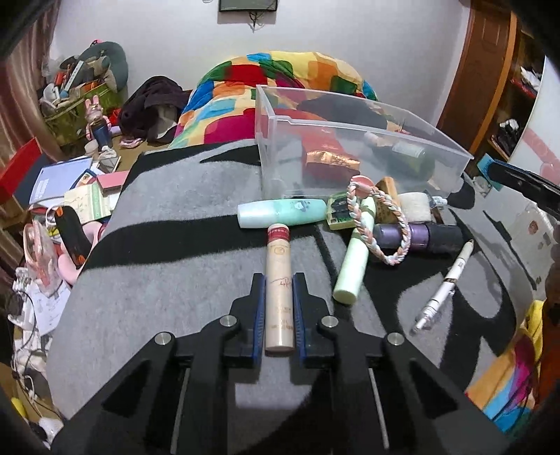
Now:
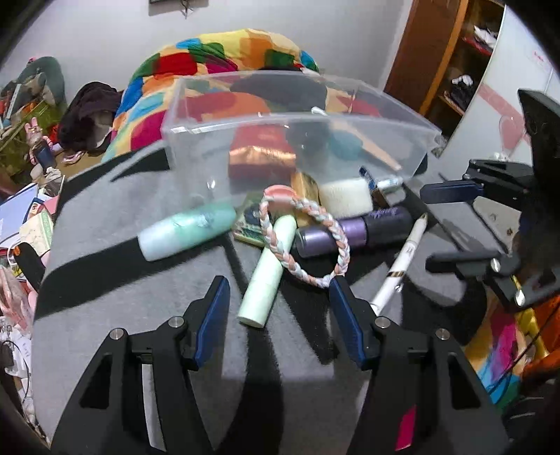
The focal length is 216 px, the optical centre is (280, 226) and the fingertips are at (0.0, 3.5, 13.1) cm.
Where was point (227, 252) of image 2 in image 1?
[317, 241]
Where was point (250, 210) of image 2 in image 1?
[336, 202]
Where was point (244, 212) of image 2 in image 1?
[331, 205]
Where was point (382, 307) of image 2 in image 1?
[440, 305]
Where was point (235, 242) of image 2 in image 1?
[323, 232]
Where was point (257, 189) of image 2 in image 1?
[329, 187]
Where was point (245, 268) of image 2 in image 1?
[334, 255]
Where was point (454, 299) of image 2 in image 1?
[491, 314]
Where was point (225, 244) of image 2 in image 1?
[315, 234]
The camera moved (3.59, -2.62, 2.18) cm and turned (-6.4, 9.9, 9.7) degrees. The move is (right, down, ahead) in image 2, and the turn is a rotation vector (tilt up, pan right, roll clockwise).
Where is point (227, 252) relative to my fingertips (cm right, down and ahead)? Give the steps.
Same point in image 1: (317, 241)
Lens distortion: small
Without the rotation = (317, 241) rotated by (6.4, -9.9, -9.7) degrees = (279, 214)
Shift in x = 279 - 227 = 52 px
Pixels from centre = 279 - 280 = -1 px
Depth = (focal length · move right - pixels from centre · move ahead) / shift = (216 · 3.59 - (-1) · 2.18) / 52 = (775.44 - (-2.18)) / 52 = 777.62 / 52 = 15.0 cm
Right of the camera = (x - centre x) · depth / focal length = (227 - 280) · 15.0 / 216 = -3.7 cm
Down from the camera = (y - centre y) · depth / focal length = (252 - 226) · 15.0 / 216 = 1.8 cm
Offset = (right, down, depth) - fingertips = (-3.7, 1.8, 15.0) - (0.0, 3.5, 13.1) = (-3.7, -1.7, 1.9) cm
Is that point where the fingertips would close? no
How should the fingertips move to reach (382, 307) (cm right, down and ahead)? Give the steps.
Same point in image 1: (440, 305)
Lens distortion: large, but it has little effect on this depth
Without the rotation = (440, 305) rotated by (6.4, -9.9, -9.7) degrees = (393, 251)
Shift in y = 251 - 307 = -56 px
Pixels from centre = 251 - 226 = 25 px
Depth = (focal length · move down - pixels from centre · move ahead) / shift = (216 · (-2.62) - 25 · 2.18) / (-56) = (-565.92 - 54.5) / (-56) = -620.42 / (-56) = 11.1 cm
Right of the camera ≈ 6.0 cm
Down from the camera ≈ 4.8 cm
Offset = (right, down, depth) - fingertips = (6.0, 4.8, 11.1) - (0.0, 3.5, 13.1) = (6.0, 1.3, -2.0) cm
Is that point where the fingertips would close? no
